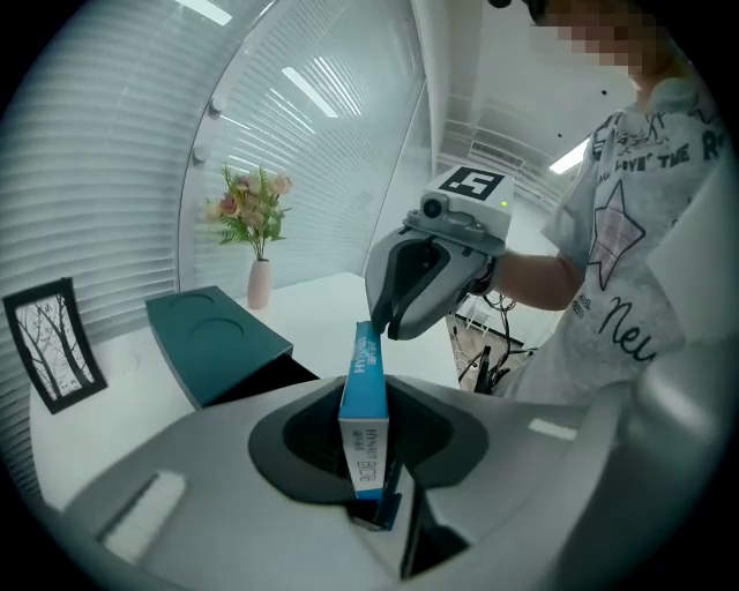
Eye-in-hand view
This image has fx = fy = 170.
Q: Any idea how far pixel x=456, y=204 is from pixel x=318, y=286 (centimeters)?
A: They're about 60.1 cm apart.
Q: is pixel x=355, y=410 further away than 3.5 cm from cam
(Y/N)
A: Y
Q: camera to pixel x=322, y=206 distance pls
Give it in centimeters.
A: 61.5 cm.
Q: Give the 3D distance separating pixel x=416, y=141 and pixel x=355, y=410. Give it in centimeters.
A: Straight line: 187.3 cm.
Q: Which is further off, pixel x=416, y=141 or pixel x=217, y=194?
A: Pixel x=416, y=141 is deeper.
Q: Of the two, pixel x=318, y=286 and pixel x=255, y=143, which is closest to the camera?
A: Pixel x=255, y=143 is closer.
